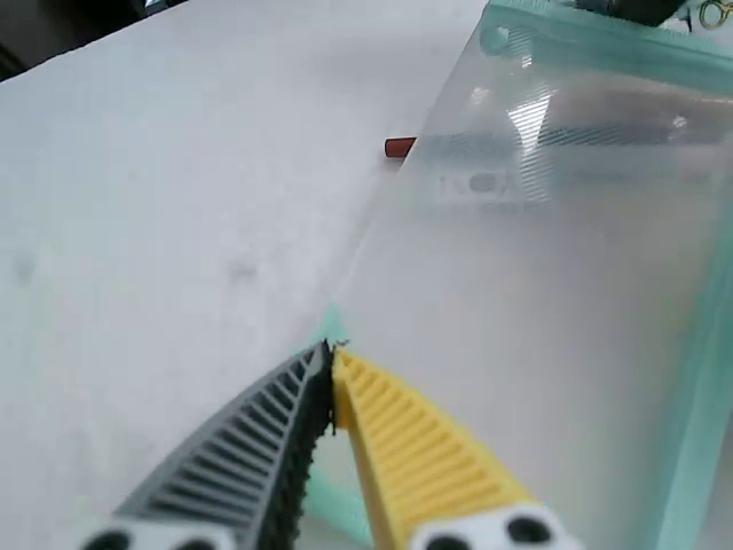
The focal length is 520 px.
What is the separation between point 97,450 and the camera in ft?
0.710

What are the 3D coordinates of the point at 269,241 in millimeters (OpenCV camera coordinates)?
(-48, -17, 253)

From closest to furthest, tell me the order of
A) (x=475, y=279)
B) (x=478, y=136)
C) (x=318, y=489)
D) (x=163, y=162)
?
(x=318, y=489)
(x=475, y=279)
(x=478, y=136)
(x=163, y=162)

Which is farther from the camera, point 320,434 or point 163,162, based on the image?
point 163,162

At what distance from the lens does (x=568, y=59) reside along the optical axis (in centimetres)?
24.7

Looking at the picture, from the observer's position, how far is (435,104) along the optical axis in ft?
0.889

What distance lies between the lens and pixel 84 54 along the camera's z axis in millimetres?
409

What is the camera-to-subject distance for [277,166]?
11.05 inches

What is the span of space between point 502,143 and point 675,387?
0.128m

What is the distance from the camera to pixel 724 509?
150mm

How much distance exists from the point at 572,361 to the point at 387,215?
0.339 ft

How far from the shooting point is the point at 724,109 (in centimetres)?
22.1

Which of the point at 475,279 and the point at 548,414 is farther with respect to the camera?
the point at 475,279

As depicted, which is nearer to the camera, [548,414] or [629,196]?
[548,414]

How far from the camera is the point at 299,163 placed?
27.7cm

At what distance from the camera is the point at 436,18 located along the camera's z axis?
0.312 m

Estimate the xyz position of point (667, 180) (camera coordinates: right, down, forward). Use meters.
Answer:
(0.122, -0.039, 0.211)

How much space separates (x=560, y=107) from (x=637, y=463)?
0.514ft

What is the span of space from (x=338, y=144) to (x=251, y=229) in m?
0.065

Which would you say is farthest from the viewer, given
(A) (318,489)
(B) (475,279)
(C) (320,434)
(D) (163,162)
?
(D) (163,162)

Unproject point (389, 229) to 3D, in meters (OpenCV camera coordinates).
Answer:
(0.010, -0.021, 0.237)

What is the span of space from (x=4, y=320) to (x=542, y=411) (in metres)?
0.271

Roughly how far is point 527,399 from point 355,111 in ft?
0.599
